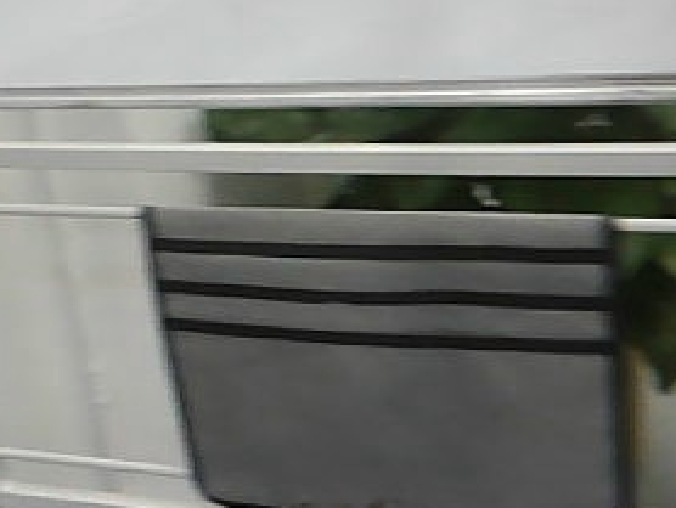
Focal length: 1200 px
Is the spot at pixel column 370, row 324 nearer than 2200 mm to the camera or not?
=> yep
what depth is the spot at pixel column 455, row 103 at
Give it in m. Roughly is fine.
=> roughly 0.89 m
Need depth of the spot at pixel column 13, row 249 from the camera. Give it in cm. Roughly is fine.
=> roughly 155 cm
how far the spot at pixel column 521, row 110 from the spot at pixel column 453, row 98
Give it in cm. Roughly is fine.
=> roughly 10 cm
